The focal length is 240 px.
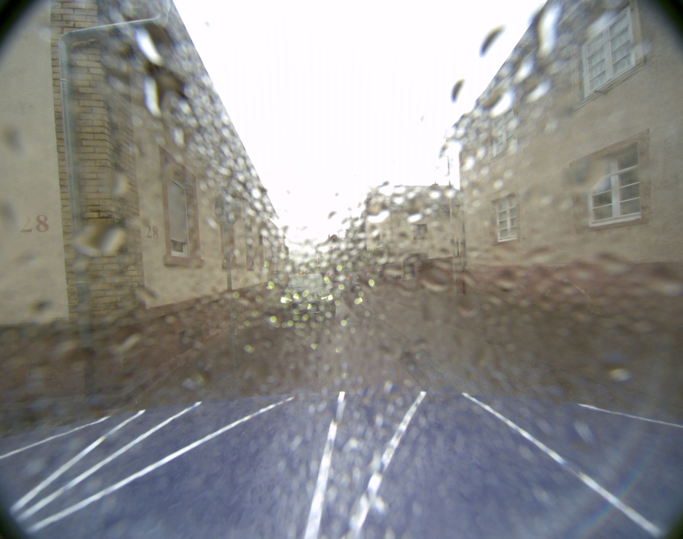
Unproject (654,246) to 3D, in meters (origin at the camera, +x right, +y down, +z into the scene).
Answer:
(5.77, -0.47, 4.45)

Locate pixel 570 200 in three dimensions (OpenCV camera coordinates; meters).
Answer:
(5.56, -1.75, 5.86)

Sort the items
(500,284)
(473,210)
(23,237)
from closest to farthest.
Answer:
(23,237) → (500,284) → (473,210)

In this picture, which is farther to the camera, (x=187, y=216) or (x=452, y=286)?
(x=452, y=286)

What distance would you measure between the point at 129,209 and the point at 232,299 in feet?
13.9

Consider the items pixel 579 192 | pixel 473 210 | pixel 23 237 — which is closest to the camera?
pixel 23 237

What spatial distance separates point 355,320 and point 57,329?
6310mm

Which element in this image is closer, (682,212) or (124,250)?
(124,250)

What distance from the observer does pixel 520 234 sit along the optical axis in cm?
739

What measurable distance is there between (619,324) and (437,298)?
19.5 feet

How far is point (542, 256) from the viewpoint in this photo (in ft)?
22.1

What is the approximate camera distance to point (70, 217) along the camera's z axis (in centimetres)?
279

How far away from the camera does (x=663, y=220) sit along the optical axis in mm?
4335

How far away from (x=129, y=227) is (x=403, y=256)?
63.2ft

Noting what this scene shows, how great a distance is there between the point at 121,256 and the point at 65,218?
2.10 ft

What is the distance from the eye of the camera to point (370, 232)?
26.9 meters

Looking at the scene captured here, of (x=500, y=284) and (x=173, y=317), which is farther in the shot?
(x=500, y=284)

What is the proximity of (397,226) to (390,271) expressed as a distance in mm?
4358

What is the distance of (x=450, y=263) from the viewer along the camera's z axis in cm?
1134

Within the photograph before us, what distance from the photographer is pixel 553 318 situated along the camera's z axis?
624 cm

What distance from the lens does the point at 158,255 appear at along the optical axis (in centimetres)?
399

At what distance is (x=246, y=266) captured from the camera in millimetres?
9625

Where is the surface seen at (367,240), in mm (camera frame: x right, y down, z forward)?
(2926, -3658, 28034)
